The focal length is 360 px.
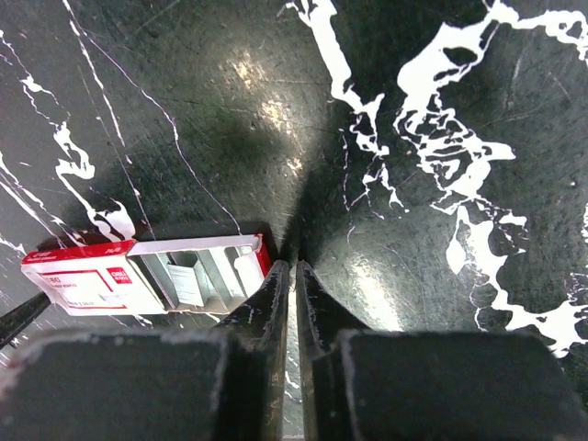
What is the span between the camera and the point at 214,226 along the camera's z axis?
0.15 metres

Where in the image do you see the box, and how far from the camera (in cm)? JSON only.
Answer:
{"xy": [138, 276], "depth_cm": 16.0}

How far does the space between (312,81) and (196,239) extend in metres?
0.08

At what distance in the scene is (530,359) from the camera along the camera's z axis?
3.3 cm

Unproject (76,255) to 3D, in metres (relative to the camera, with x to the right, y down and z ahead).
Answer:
(-0.102, 0.015, 0.165)

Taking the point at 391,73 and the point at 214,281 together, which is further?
the point at 214,281

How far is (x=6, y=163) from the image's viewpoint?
0.491 feet

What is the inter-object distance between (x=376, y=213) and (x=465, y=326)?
0.07m

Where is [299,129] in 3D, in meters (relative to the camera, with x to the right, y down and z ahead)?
(0.000, -0.030, 0.113)

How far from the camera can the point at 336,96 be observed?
0.10m

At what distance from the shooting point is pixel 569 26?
0.08 meters

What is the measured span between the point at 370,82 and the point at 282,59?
0.03 metres

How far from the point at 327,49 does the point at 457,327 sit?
0.407 ft

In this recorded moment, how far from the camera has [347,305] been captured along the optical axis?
95 mm

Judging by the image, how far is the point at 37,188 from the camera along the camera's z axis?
15.5cm

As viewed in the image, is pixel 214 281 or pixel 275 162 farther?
pixel 214 281

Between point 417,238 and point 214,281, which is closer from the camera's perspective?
point 417,238

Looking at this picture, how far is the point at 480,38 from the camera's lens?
0.09 meters
